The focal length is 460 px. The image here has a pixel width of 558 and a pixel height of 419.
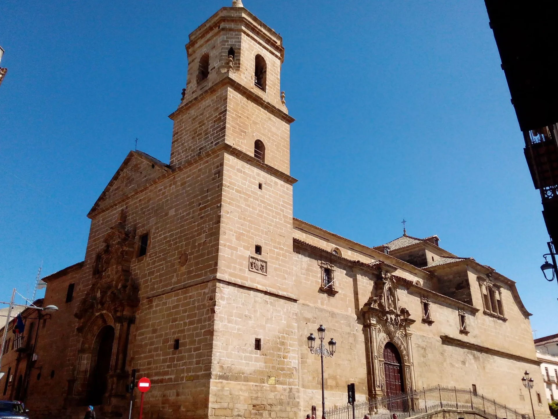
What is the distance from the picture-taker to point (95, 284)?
18.6m

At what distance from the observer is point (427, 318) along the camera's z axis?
22.9 m

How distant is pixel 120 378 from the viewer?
1533 cm

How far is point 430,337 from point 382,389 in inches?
219

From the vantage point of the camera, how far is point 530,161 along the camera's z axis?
10.1 metres

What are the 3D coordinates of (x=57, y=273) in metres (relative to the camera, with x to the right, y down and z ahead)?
(-10.62, 3.06, 22.16)

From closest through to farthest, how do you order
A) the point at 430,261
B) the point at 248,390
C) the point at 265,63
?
the point at 248,390 < the point at 265,63 < the point at 430,261

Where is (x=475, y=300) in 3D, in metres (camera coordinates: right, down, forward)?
(11.78, 5.44, 27.75)

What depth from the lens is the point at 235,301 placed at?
555 inches

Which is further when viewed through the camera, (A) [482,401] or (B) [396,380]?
(A) [482,401]

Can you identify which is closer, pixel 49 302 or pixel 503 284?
pixel 49 302

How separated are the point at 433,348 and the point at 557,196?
14.9 meters

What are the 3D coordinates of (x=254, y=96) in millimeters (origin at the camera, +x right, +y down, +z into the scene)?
(-934, -4375, 17860)

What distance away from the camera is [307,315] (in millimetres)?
16656

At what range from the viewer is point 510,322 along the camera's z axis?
30.5 m

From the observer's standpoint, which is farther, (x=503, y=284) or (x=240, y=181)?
(x=503, y=284)

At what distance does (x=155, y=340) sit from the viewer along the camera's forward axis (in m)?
15.1

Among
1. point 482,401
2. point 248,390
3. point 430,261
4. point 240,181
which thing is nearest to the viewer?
point 248,390

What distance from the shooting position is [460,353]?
24.3 m

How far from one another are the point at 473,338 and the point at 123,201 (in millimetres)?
20238

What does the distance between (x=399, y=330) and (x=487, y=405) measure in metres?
8.28

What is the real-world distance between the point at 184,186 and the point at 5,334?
8025 mm

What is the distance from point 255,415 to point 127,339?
550 cm
